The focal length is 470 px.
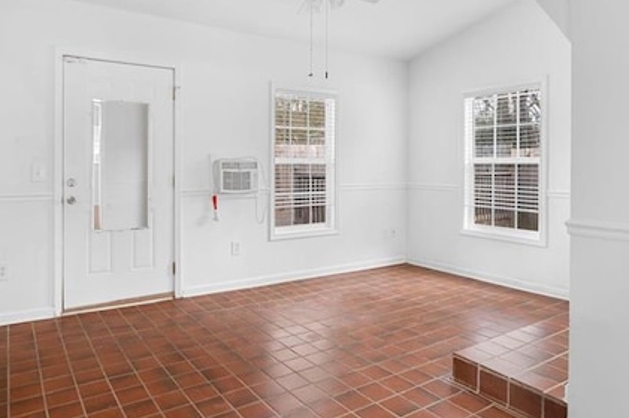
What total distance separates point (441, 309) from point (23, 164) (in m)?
3.61

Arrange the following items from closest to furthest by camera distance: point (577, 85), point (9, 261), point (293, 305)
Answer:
point (577, 85), point (9, 261), point (293, 305)

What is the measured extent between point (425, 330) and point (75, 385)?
2399 mm

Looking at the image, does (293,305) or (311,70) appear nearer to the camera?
(293,305)

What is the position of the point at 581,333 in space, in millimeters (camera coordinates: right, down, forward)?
(1172, 540, 2260)

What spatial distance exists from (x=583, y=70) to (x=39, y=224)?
147 inches

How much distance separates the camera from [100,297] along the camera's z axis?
3904 mm

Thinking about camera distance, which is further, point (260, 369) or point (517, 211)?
point (517, 211)

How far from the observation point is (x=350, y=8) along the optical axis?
4.34m

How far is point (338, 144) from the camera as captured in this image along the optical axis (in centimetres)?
538

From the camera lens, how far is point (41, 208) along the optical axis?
140 inches

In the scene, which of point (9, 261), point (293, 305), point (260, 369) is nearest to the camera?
point (260, 369)

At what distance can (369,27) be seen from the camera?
4772 millimetres

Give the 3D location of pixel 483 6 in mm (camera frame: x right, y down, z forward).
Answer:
(1681, -2039, 4707)

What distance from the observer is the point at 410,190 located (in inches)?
238

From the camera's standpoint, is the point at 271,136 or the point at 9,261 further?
the point at 271,136

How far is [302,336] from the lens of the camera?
347 cm

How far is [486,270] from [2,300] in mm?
4557

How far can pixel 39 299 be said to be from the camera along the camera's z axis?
361 centimetres

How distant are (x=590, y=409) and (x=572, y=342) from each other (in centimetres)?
27

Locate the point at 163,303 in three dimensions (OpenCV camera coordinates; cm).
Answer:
(-134, 83, 412)

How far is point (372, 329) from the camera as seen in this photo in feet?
12.0

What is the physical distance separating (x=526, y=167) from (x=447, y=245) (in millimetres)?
1252
